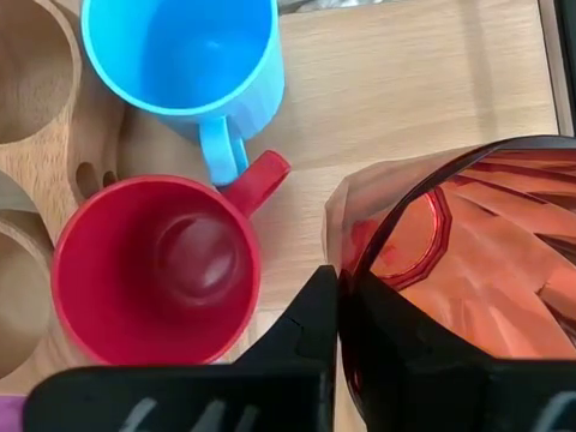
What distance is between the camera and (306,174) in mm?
260

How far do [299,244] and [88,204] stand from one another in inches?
5.17

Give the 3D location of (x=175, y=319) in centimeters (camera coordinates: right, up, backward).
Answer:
(-6.4, -6.0, -22.7)

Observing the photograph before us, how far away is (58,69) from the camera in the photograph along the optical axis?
24.3 centimetres

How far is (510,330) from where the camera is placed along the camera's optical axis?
0.123m

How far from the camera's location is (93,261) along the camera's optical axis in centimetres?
18.5

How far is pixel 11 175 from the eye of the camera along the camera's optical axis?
201 millimetres

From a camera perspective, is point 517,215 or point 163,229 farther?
point 163,229

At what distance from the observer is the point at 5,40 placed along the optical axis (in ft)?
0.764

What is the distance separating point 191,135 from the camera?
21.1cm

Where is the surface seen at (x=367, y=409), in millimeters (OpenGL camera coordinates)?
(17, -40, -80)

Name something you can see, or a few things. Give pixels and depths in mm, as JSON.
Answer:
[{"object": "orange-red translucent faceted tumbler", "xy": [492, 270], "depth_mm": 131}]

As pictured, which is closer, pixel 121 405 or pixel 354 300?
pixel 121 405

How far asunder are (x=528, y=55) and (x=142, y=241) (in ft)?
0.917

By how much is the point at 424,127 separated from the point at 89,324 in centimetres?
22.4

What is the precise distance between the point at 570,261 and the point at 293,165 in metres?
0.172

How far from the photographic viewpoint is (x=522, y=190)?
0.123 m

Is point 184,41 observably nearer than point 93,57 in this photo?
No
